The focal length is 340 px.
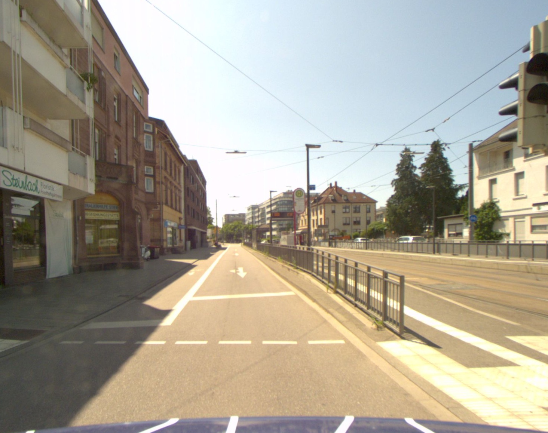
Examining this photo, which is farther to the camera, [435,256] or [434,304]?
[435,256]

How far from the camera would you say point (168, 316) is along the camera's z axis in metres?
7.43

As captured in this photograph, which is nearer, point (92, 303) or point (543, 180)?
point (92, 303)

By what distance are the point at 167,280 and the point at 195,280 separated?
1.25 m

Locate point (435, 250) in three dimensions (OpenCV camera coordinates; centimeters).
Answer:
(1070, 241, 2451)

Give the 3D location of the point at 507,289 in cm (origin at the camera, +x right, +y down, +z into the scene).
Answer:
(665, 218, 1061)

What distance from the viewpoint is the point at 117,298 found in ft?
31.7

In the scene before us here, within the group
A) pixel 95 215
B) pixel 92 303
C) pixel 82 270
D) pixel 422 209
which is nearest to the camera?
pixel 92 303

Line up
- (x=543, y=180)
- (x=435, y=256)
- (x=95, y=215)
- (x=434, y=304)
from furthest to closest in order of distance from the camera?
(x=543, y=180)
(x=435, y=256)
(x=95, y=215)
(x=434, y=304)

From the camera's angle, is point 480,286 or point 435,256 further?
point 435,256

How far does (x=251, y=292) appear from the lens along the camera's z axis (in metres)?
10.5

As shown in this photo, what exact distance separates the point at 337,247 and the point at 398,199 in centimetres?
2188

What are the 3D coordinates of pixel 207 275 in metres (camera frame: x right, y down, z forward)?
(-3.34, 2.89, 16.22)

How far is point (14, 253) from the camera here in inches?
412

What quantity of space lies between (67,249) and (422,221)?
5659 cm

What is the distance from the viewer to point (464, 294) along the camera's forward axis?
9.89 meters

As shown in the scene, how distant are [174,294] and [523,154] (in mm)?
9534

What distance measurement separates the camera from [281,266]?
16.8 metres

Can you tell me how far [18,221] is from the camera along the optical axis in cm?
1140

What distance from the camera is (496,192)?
3548 cm

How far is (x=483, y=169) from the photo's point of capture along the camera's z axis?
37.4 meters

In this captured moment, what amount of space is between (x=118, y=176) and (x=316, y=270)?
1212 cm

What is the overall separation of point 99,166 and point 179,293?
9.21m
